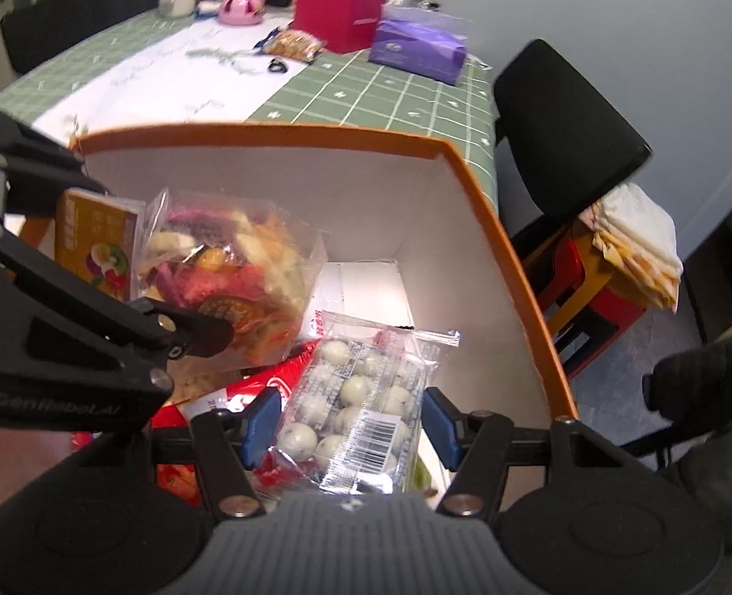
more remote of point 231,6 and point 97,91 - Point 231,6.
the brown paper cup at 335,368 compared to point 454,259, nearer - Not visible.
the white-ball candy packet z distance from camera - 138 mm.
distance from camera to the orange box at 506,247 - 163 mm.
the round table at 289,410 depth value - No round table in view.
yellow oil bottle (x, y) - Not in view.
